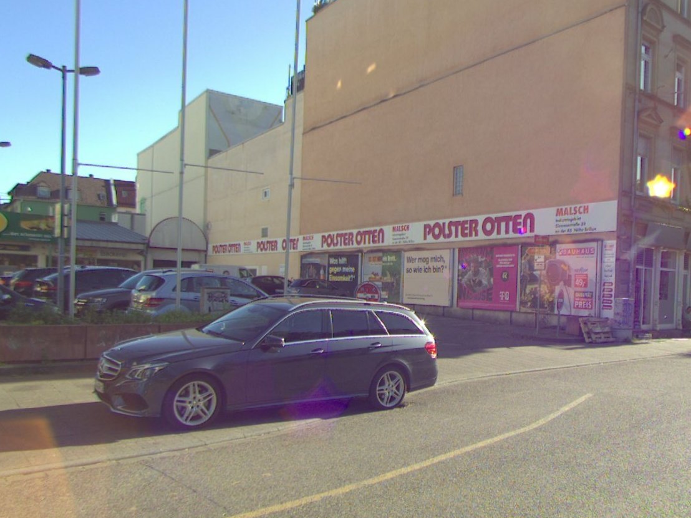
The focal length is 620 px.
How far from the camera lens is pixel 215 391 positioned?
7379 mm

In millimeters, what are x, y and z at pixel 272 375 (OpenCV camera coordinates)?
(-891, 1393, 7692)

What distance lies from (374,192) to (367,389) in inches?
1014

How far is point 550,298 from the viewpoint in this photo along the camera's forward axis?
890 inches

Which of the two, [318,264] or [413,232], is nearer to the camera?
[413,232]

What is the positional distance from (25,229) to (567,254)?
41577 mm

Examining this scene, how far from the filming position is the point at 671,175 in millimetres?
22416

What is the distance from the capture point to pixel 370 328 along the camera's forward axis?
875 centimetres

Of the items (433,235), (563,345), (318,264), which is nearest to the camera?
(563,345)

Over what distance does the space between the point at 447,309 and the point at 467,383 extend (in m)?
17.2

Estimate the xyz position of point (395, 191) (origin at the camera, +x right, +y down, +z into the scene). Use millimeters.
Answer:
(2596, -3337, 32090)

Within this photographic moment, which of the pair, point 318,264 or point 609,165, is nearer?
point 609,165

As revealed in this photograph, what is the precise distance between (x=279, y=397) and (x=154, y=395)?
5.12 ft

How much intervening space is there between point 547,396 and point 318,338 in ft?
12.8

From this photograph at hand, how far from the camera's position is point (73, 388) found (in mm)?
8922

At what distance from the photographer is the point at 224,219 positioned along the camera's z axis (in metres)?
55.2

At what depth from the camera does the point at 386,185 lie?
3279cm

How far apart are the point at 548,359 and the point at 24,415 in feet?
35.8

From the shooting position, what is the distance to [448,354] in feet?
46.6

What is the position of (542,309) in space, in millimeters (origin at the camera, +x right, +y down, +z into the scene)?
(7517, 1859, 23047)

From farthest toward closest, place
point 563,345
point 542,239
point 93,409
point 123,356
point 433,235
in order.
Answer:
point 433,235, point 542,239, point 563,345, point 93,409, point 123,356

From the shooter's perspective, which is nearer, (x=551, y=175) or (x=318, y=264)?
(x=551, y=175)

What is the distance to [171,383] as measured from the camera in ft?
23.2
